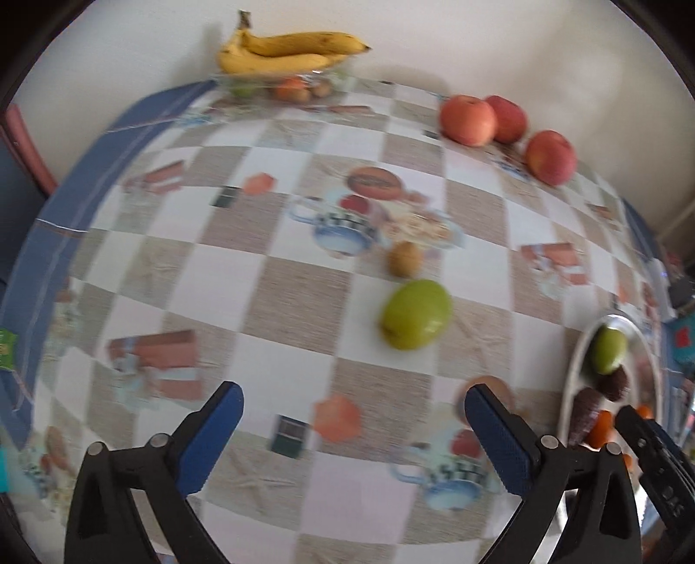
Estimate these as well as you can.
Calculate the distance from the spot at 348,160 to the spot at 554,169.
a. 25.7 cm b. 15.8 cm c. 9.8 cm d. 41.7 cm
a.

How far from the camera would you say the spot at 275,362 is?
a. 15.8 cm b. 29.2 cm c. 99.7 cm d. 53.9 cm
a.

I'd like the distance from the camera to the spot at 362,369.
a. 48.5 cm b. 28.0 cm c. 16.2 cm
c.

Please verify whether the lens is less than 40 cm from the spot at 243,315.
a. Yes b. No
a.

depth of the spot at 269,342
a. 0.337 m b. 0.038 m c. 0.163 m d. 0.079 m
c.

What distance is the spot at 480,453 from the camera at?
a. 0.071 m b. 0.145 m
b.

